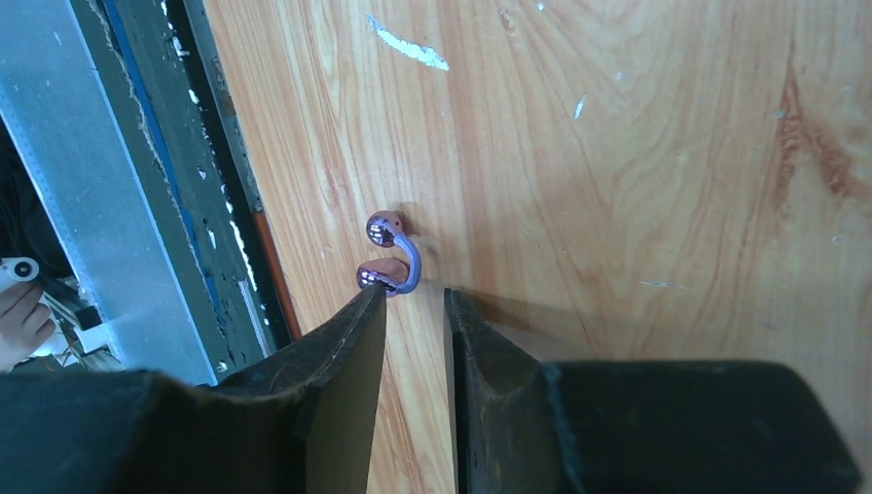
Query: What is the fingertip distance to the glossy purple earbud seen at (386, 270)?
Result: 0.6 inches
